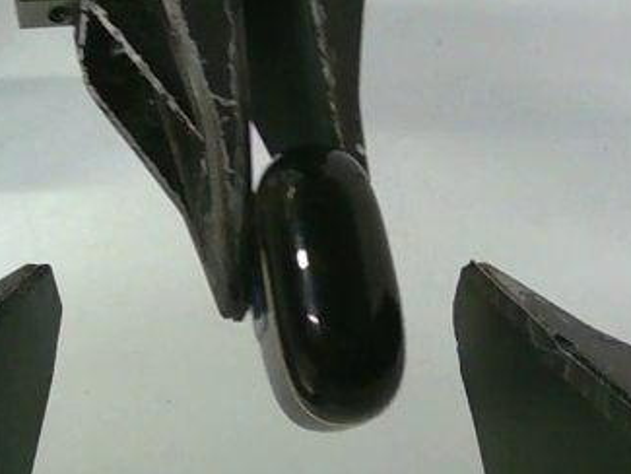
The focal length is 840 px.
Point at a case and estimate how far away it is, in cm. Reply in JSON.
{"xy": [327, 300], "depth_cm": 14.4}
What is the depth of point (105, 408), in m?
0.489
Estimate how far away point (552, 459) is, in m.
0.102
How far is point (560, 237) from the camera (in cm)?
55.9
